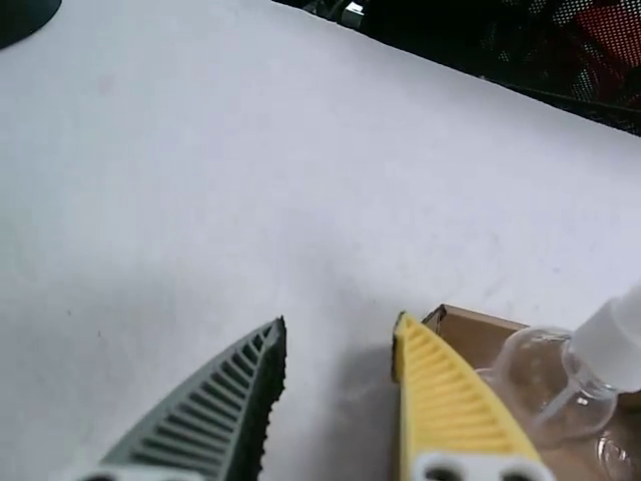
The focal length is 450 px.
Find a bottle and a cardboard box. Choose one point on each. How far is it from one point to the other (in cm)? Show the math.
Bottle: at (559, 380), depth: about 15.9 cm
Cardboard box: at (477, 335), depth: about 23.1 cm
Gap in the image plane: about 0.4 cm
Depth gap = 23.1 - 15.9 = 7.2 cm
Straight-line distance = sqrt(gap in the image plane^2 + depth gap^2) = sqrt(0.4^2 + 7.2^2) = 7.2 cm
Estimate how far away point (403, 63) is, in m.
0.413
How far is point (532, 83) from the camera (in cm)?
56.9
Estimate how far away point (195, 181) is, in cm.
29.2
